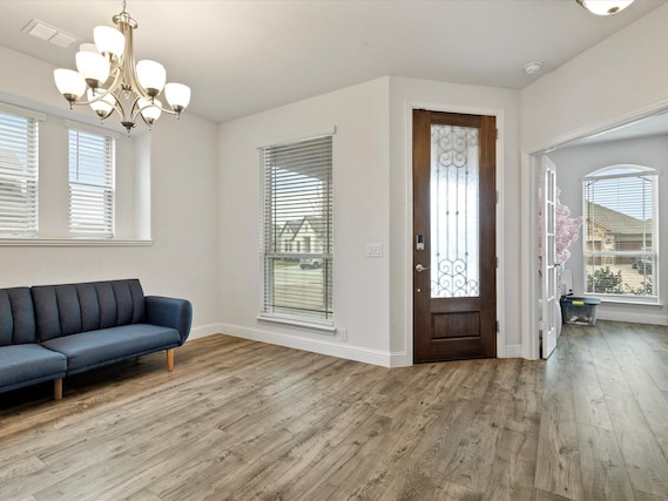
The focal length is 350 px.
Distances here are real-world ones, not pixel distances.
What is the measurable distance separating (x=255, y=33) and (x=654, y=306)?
6455mm

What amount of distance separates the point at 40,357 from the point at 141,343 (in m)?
0.72

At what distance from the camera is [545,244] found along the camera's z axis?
3.83 m

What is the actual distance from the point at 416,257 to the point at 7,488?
129 inches

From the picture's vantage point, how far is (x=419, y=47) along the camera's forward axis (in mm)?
2968

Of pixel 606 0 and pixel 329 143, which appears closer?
pixel 606 0

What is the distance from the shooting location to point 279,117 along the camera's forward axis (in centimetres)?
425

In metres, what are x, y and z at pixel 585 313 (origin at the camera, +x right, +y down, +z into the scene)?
(3.77, 0.95, 5.30)

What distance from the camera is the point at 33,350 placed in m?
2.62

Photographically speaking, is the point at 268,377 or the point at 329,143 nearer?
the point at 268,377

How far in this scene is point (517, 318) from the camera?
3.74m

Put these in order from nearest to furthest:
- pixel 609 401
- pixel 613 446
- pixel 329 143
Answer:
pixel 613 446
pixel 609 401
pixel 329 143

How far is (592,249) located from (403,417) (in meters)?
5.17

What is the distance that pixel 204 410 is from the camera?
2.54 metres

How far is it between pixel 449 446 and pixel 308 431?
869 millimetres

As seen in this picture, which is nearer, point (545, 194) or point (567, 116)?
point (567, 116)

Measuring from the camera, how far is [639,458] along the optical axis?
1.97 m

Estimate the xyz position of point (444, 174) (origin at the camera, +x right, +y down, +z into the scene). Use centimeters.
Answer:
(115, -80, 366)

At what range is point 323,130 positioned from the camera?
12.7 ft

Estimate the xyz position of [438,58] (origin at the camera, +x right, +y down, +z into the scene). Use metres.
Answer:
(0.93, -1.72, 3.13)

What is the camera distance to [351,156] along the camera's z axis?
12.2 feet

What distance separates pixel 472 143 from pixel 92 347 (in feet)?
13.1

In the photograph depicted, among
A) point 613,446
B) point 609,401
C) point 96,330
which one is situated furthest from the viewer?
point 96,330
